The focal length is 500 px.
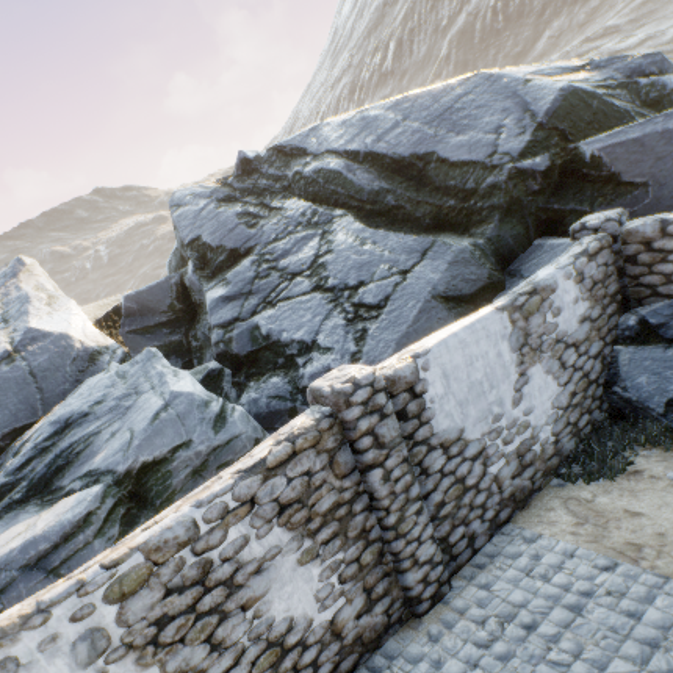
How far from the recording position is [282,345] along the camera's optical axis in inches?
420

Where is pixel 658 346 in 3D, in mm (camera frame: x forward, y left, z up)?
(8717, -5106, -227)

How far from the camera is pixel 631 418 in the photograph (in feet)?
28.3

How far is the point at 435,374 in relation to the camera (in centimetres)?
646

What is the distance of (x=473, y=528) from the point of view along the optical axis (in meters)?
6.92

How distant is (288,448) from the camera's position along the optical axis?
16.8 ft

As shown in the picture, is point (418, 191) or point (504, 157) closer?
point (504, 157)

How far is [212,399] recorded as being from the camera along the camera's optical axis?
370 inches

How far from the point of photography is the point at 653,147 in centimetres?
1045

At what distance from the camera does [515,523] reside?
24.0ft

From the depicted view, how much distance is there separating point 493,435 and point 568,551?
1.70 meters

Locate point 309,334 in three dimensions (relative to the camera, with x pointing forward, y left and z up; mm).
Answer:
(10190, 601, 6)

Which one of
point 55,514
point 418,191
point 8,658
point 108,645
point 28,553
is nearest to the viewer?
point 8,658

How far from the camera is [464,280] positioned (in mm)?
10201

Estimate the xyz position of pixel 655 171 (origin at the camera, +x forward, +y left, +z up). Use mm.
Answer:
(10518, -5895, 3018)

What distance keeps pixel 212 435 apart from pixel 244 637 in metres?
4.30

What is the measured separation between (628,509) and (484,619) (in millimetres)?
2596

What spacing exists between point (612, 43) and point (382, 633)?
53.2m

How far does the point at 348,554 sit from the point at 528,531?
296 centimetres

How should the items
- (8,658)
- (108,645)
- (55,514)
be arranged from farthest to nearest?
(55,514), (108,645), (8,658)

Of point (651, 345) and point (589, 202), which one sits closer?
point (651, 345)

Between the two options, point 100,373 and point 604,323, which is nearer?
point 604,323

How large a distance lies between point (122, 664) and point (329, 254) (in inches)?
359
